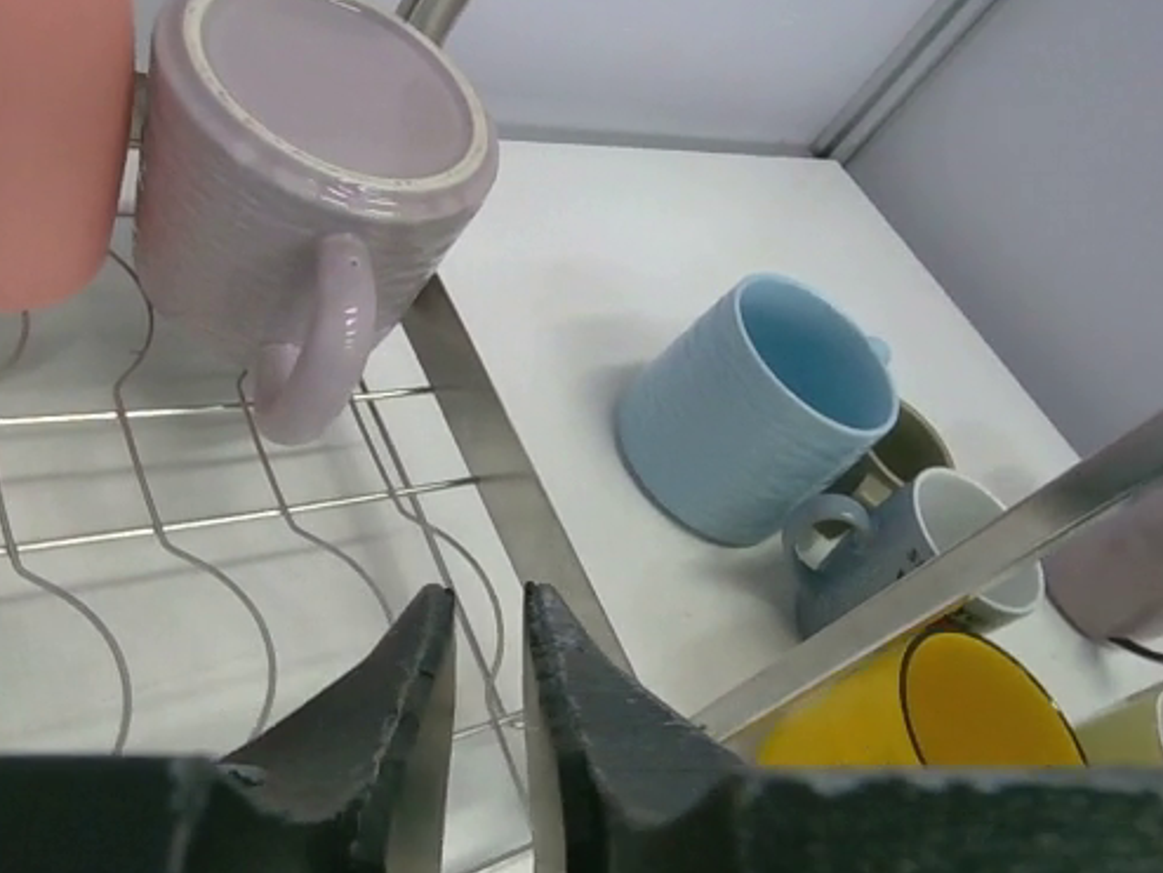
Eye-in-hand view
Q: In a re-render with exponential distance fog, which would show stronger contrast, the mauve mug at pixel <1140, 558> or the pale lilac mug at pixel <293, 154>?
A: the pale lilac mug
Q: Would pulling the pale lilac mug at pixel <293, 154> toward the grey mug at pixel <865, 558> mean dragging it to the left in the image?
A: no
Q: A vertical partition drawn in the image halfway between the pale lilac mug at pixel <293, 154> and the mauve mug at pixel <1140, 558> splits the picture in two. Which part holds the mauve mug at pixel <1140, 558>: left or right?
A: right
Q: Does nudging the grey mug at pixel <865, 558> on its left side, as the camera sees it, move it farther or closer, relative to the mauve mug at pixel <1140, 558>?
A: closer
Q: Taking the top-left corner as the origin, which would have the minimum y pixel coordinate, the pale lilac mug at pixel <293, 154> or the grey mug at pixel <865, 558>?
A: the pale lilac mug
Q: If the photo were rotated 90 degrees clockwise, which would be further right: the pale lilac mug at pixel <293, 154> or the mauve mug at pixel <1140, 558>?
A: the pale lilac mug
